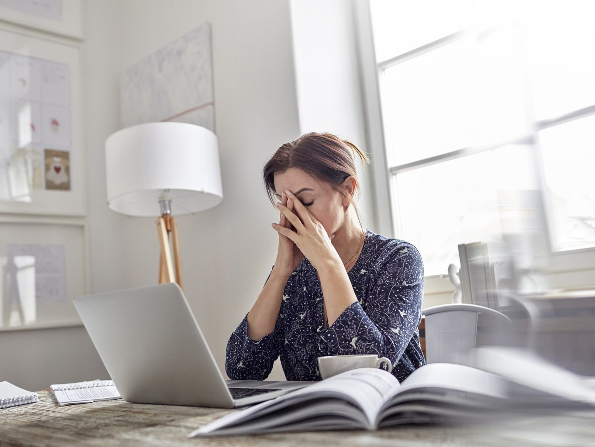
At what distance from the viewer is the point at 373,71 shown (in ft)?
6.79

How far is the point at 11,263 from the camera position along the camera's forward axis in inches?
89.8

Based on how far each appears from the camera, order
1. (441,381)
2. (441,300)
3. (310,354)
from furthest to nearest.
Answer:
(441,300) → (310,354) → (441,381)

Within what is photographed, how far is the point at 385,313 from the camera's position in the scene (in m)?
1.01

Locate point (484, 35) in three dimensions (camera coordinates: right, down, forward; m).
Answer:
(0.09, -0.09, 0.26)

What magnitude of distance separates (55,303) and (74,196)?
50 cm

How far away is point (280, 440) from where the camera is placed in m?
0.48

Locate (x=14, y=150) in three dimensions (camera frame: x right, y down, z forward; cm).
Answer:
(-124, -32, 234)

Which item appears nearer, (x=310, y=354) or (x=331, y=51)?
(x=310, y=354)

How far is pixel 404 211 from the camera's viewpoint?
198 cm

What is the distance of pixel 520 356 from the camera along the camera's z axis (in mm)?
239

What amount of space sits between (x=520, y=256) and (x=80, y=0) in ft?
9.49

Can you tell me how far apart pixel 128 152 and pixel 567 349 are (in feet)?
5.97

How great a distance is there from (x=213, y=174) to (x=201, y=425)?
145cm

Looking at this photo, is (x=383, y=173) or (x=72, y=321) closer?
(x=383, y=173)

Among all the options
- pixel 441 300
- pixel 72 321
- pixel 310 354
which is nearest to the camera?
pixel 310 354

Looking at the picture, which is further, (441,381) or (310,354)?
(310,354)

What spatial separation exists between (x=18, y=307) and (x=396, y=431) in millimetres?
2201

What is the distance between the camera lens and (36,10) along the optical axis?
2.48 meters

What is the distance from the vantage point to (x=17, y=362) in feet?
7.36

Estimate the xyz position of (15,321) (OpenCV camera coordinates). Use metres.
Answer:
(-1.18, 0.41, 2.25)

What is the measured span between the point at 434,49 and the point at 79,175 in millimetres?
1669

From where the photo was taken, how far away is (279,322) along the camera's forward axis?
1.27m
